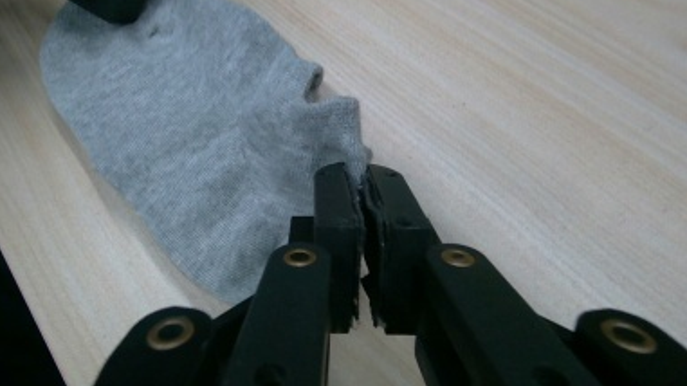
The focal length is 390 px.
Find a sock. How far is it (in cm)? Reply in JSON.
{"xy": [181, 89], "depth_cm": 15.7}
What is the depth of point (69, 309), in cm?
13.1
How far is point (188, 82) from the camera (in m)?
0.157
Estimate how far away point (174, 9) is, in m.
0.165
